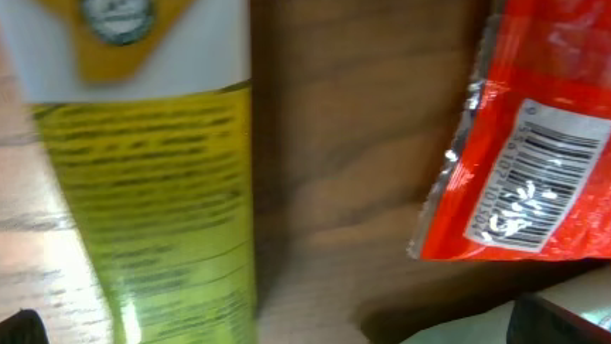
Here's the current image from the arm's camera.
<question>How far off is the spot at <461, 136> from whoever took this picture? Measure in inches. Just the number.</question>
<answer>5.3</answer>
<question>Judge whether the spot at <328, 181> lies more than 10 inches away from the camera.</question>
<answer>No</answer>
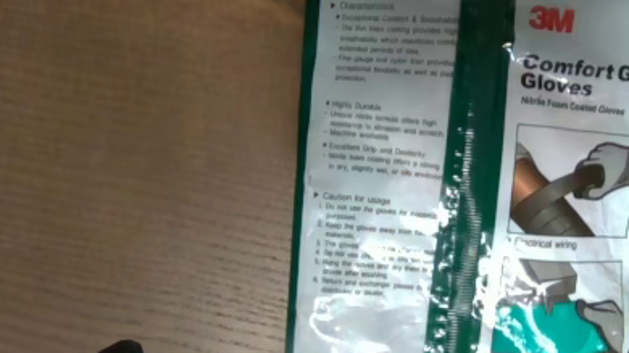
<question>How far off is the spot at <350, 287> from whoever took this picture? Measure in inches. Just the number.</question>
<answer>7.7</answer>
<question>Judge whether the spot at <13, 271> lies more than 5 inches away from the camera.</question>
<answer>Yes</answer>
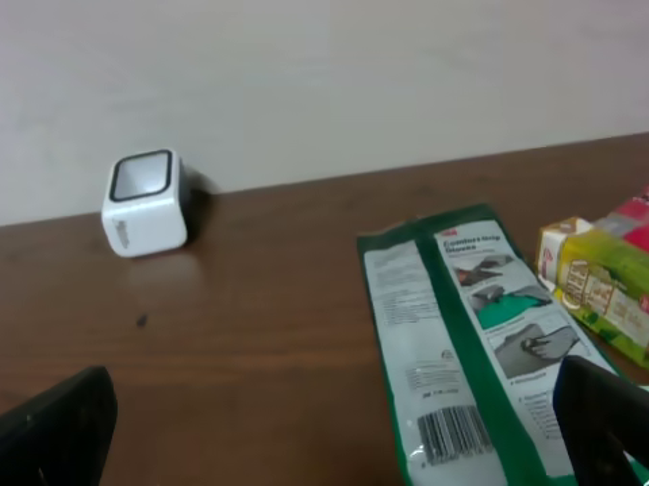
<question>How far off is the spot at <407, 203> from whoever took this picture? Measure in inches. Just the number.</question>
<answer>20.6</answer>
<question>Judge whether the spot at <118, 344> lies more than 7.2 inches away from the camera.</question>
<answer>Yes</answer>
